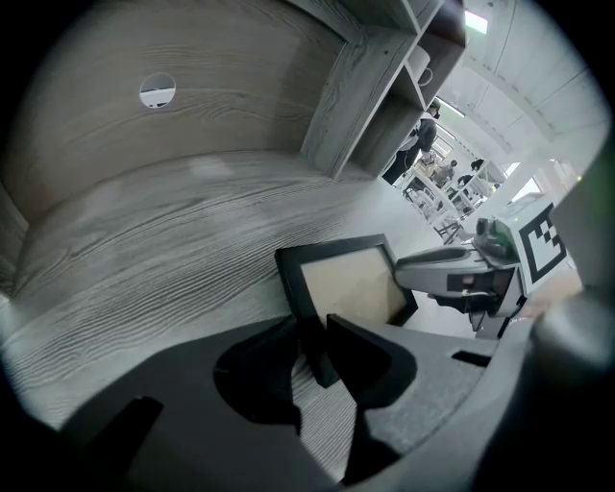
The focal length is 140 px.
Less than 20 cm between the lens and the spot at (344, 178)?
No.

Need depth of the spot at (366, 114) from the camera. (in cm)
About 19.5 cm.

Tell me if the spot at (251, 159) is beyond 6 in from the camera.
Yes.

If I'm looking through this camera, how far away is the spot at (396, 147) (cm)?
About 36.5 cm.

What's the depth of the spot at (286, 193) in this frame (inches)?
About 8.5 in.

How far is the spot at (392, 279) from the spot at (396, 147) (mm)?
About 448 mm.

